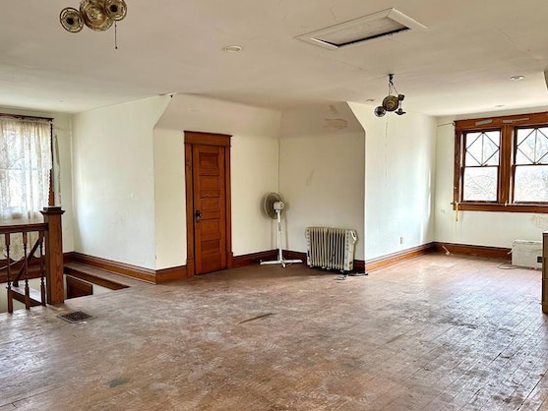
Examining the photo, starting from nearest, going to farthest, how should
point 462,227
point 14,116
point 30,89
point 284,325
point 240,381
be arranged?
point 240,381, point 284,325, point 30,89, point 14,116, point 462,227

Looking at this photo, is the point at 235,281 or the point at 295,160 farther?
the point at 295,160

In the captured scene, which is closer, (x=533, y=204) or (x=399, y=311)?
(x=399, y=311)

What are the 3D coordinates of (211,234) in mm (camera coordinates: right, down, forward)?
(-980, 452, 6667)

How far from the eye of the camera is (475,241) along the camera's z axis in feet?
26.8

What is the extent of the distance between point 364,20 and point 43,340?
3755mm

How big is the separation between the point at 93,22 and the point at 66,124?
19.7 ft

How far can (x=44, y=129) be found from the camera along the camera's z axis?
6.99m

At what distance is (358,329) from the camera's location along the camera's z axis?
164 inches

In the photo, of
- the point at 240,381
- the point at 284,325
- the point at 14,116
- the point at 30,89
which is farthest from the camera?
the point at 14,116

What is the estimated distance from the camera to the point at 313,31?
323 cm

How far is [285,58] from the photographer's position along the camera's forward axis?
3.91m

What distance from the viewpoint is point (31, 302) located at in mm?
5998

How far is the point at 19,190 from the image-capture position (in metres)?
6.65

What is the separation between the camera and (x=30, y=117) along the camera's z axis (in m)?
6.78

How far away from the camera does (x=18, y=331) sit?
4.00 meters

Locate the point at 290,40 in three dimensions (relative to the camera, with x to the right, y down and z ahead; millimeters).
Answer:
(129, -1294, 3430)

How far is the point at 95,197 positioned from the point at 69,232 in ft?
3.53

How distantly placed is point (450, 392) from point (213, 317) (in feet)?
7.90

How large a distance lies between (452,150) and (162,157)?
5.50 meters

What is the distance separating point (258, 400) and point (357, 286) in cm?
331

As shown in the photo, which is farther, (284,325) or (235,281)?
(235,281)

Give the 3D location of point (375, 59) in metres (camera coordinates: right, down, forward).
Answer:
(0.93, -1.34, 4.03)
